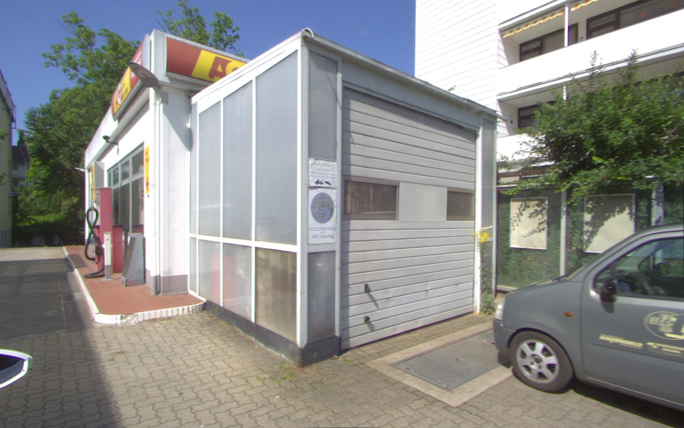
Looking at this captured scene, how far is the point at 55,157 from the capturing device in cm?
3116

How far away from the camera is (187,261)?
6.43 m

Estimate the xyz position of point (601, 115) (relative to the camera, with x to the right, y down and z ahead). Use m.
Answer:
(3.69, -1.43, 4.97)

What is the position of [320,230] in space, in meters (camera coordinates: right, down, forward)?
(-0.24, 0.11, 3.81)

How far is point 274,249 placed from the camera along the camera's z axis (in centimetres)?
401

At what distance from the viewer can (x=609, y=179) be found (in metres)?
4.94

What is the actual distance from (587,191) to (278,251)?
4.22m

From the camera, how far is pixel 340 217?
13.0ft

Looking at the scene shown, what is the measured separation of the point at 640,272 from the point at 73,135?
1699 inches

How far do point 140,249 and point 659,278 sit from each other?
7.96 metres

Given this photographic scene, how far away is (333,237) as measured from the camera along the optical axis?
391 cm

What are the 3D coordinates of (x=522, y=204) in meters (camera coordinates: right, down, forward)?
(3.23, -0.27, 6.29)

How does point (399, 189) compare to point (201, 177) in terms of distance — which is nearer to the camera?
point (399, 189)

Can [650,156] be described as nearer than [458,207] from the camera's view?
Yes

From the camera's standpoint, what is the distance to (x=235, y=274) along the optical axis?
505 centimetres

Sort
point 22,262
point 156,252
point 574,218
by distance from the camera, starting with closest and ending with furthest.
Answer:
1. point 574,218
2. point 156,252
3. point 22,262

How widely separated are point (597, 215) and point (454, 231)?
86.0 inches

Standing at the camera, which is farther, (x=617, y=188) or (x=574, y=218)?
(x=574, y=218)

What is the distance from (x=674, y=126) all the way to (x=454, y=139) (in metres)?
2.77

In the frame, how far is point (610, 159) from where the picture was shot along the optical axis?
5.22 m

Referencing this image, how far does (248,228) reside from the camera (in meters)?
4.52

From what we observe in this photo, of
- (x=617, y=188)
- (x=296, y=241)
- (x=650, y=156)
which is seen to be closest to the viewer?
(x=296, y=241)

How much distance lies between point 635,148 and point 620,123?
0.43m
